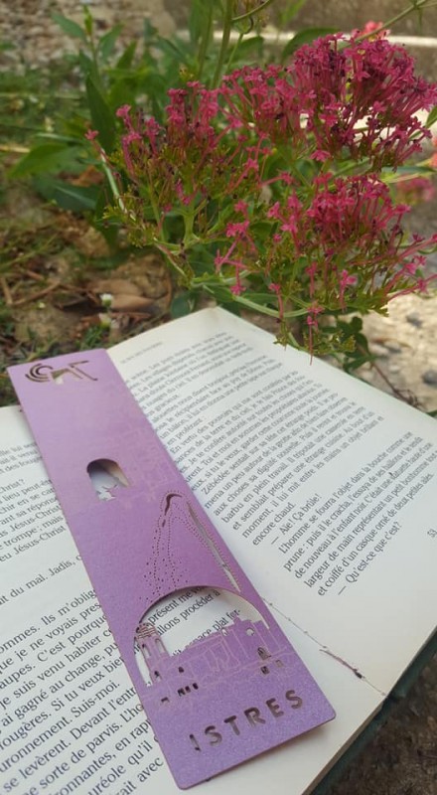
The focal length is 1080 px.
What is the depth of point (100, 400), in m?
0.352
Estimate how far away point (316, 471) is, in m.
0.330
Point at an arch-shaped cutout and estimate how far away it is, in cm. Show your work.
Location: (199, 630)
Edge pixels: (135, 649), (264, 620)
Apparent size = sqrt((264 - 135)^2 + (649 - 620)^2) = 132 px
Actual size: about 3.5 cm
Depth = focal length * actual size / apparent size = 1080 * 3.5 / 132 = 28.6 cm
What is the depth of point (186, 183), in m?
0.345
